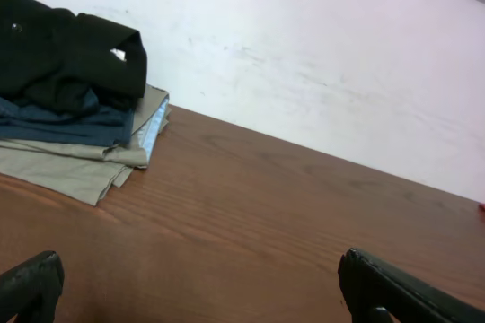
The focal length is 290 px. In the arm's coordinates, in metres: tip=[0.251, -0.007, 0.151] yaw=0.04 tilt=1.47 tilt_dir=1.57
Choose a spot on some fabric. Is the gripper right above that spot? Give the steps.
Fabric: pixel (35, 55)
Going straight down, the gripper lands: below the picture
Gap right in the picture ≈ -0.189 m
Gap up in the picture ≈ 0.302 m
Picture right, in the arm's axes = (cos(yaw), sin(yaw)) = (cos(0.04), sin(0.04)) = (0.999, 0.040)
Picture up, in the arm's axes = (-sin(yaw), cos(yaw)) = (-0.040, 0.999)
Move = gap right · picture right + gap up · picture up = -0.189 · (0.999, 0.040) + 0.302 · (-0.040, 0.999) = (-0.201, 0.294) m
New position = tip + move = (0.251, -0.007) + (-0.201, 0.294) = (0.050, 0.287) m
Distance to move = √((-0.201)² + 0.294²) = 0.356 m
Lined up (within 0.02 m)? 0.356 ≥ 0.02, so no
